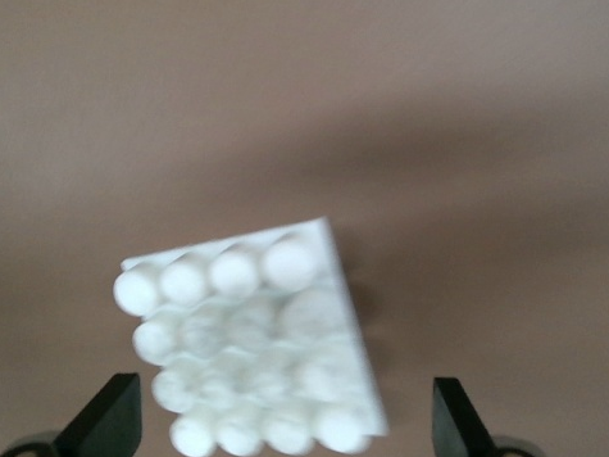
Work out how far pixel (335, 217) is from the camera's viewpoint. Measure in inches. Along the camera's viewing axis, pixel (335, 217) is 10.2 inches out.
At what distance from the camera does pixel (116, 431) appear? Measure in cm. Pixel (116, 431) has a depth from the camera of 13.6 centimetres.
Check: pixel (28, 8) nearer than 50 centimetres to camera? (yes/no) Yes
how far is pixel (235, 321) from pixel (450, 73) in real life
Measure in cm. The estimated distance from pixel (235, 321) to pixel (450, 73) is 16.4 centimetres.
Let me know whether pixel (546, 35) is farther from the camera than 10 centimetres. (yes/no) Yes
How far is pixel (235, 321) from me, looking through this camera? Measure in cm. The distance from the camera to pixel (235, 321) is 26.6 centimetres.
